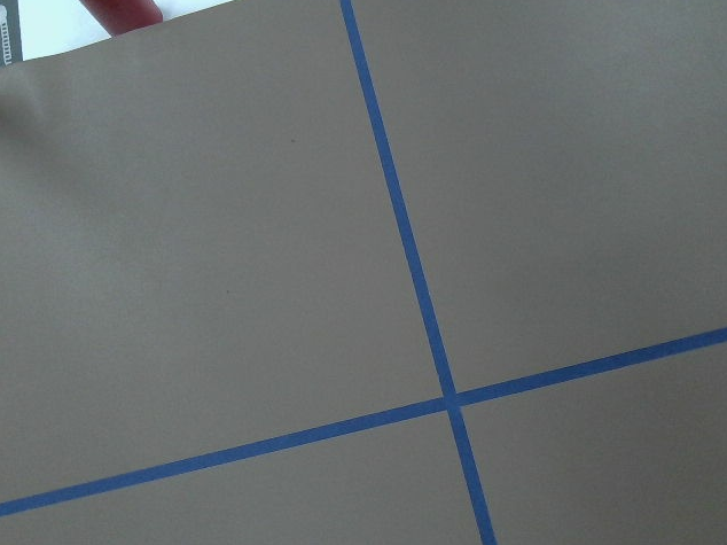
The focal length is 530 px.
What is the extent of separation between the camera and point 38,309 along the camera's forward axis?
0.462 metres

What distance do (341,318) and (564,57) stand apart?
0.289 meters

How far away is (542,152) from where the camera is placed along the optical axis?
436 mm

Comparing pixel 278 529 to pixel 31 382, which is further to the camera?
pixel 31 382

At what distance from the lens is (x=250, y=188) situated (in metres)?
0.462

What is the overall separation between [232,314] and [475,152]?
0.242 meters

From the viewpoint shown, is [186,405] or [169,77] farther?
[169,77]

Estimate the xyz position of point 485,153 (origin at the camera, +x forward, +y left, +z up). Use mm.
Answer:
(442, -101, 99)

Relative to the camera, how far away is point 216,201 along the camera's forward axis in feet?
1.519

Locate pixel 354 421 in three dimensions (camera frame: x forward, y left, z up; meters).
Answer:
(0.409, 0.007, -0.114)

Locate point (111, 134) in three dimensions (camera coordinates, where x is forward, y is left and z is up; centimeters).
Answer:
(49.0, 23.1, 12.6)

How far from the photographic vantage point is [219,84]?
487mm

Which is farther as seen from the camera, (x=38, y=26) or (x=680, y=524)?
(x=38, y=26)

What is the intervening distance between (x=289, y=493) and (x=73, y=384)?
0.203m

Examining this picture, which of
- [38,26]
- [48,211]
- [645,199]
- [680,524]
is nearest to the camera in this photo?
[680,524]

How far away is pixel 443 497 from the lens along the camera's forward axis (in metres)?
0.389

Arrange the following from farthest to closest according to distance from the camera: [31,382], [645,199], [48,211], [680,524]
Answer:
1. [48,211]
2. [31,382]
3. [645,199]
4. [680,524]

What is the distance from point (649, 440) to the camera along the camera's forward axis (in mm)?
380

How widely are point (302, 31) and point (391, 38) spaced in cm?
8.3

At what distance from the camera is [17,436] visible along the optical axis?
0.440 meters

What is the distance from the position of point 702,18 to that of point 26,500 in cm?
68.3

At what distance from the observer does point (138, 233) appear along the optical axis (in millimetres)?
466

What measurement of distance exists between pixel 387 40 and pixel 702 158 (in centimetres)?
27.8
